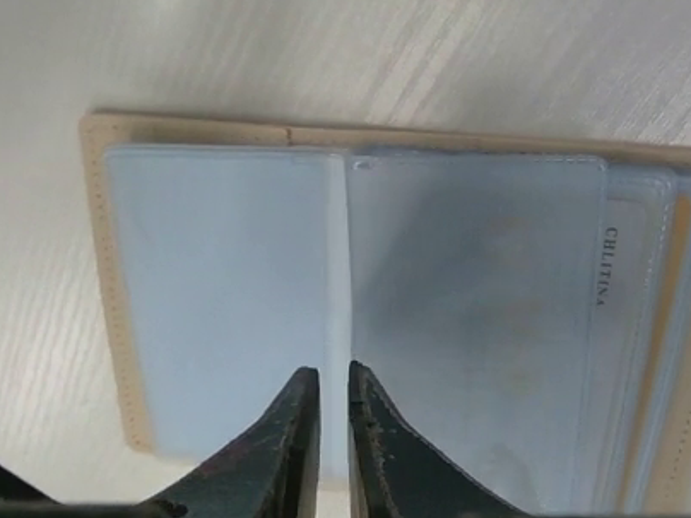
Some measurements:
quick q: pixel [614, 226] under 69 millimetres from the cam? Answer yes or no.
no

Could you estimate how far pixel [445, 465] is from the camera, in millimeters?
89

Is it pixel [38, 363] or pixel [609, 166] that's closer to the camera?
pixel [609, 166]

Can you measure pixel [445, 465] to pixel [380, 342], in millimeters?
79

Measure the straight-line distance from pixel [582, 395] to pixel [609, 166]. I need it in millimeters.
54

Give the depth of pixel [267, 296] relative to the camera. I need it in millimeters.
171

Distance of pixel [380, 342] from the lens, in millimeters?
168

